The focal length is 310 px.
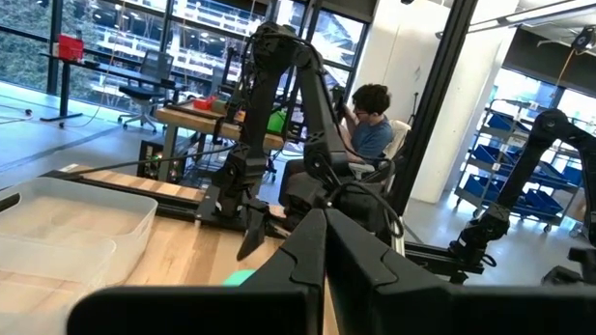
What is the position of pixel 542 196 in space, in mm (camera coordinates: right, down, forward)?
(3317, 394, 4193)

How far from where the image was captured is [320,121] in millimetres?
529

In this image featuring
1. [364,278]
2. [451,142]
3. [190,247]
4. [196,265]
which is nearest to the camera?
[364,278]

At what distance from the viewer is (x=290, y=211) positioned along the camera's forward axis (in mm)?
491

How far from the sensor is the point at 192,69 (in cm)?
425.8

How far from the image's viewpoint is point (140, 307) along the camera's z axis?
0.114 feet

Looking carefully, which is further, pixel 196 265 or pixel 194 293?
pixel 196 265

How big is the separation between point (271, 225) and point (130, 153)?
3.530 m

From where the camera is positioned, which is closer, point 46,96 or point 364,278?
point 364,278

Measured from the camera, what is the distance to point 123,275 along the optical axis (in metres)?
0.446

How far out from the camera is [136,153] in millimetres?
3556

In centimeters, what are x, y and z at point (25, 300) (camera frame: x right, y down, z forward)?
(-32.7, 16.0, 37.1)

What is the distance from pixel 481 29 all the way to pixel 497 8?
25.3 centimetres

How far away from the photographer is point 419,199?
14.206ft

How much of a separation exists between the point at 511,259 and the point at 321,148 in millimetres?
3693

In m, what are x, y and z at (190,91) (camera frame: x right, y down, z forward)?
(-1.488, -1.057, 4.338)

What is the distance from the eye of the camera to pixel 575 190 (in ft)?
13.363

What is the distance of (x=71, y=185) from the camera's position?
0.567m

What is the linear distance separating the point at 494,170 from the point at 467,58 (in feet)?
4.808

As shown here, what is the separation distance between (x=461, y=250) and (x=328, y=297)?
0.437 metres

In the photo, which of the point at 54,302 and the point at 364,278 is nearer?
the point at 364,278

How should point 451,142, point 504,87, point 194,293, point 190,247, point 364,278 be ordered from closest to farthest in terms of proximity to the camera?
point 194,293 → point 364,278 → point 190,247 → point 451,142 → point 504,87

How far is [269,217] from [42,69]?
208.77 inches
